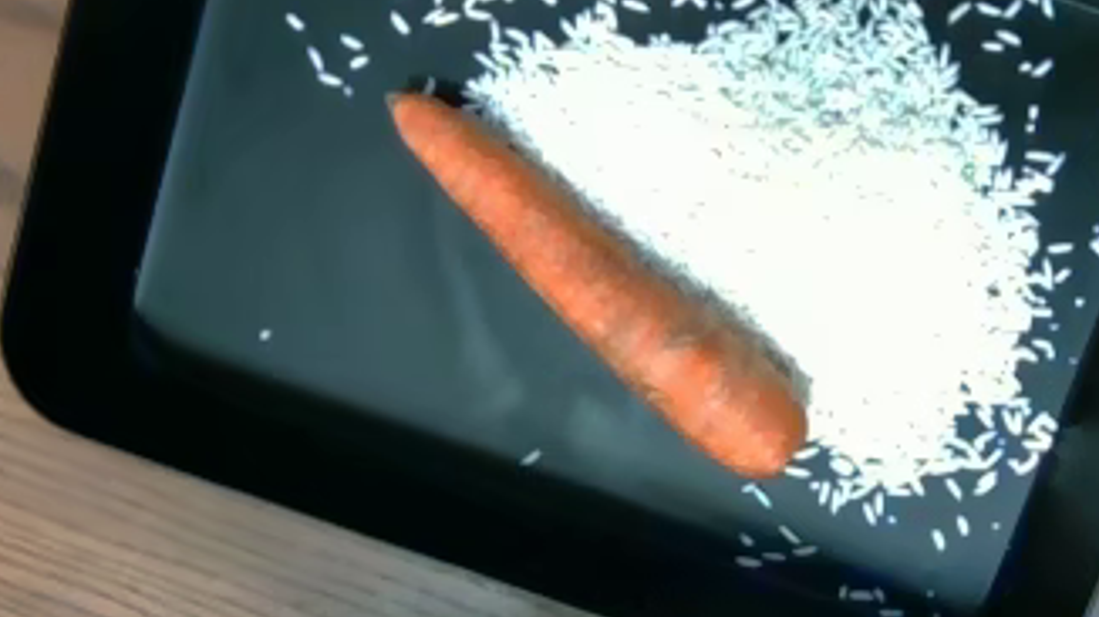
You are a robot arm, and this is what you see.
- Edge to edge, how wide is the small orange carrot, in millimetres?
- About 24 millimeters.
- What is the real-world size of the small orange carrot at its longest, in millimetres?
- About 133 millimeters.
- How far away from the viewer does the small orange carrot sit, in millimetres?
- About 267 millimeters.
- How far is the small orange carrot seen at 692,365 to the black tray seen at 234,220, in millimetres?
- About 133 millimeters.
